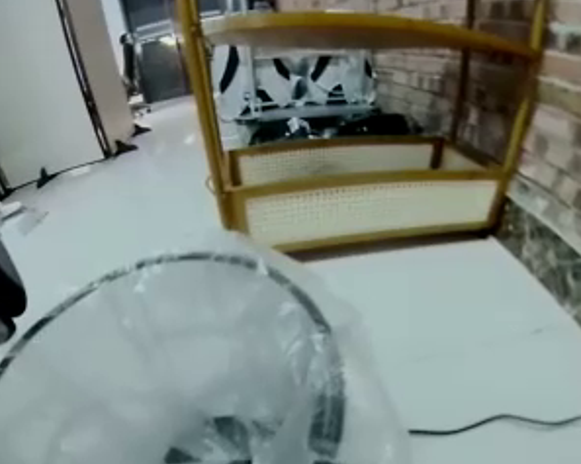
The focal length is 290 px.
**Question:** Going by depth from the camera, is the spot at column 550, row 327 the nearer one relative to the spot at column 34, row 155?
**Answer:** yes

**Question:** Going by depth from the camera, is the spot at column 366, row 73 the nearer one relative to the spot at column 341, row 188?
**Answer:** no

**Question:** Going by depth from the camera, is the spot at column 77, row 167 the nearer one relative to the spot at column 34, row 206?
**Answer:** no

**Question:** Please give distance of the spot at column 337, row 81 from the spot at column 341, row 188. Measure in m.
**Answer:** 0.94 metres

